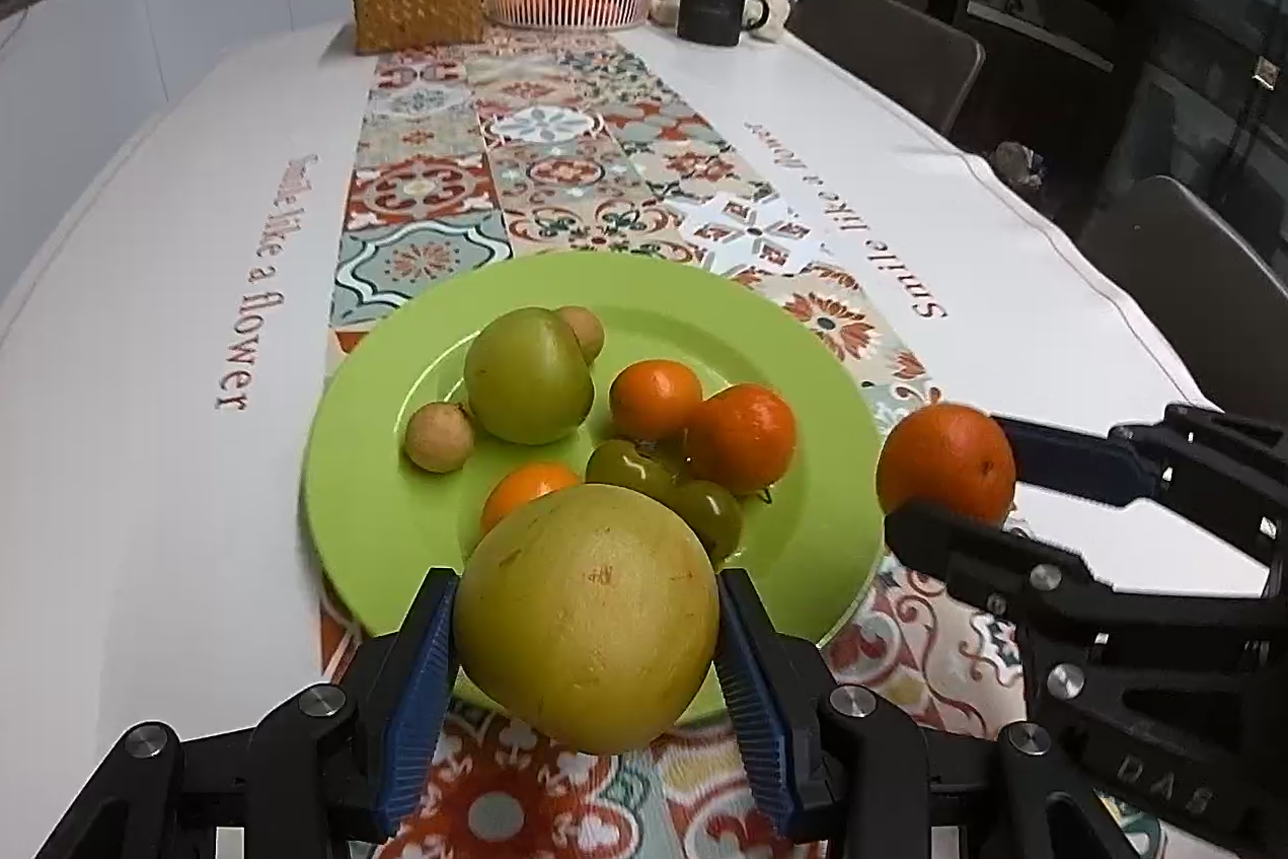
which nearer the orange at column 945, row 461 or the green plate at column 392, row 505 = orange
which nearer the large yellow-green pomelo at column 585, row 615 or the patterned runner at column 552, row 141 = large yellow-green pomelo
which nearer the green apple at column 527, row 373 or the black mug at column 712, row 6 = green apple
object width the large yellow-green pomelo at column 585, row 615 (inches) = 1.7
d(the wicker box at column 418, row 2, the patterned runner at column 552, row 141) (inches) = 14.3
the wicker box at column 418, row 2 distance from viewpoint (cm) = 59.1
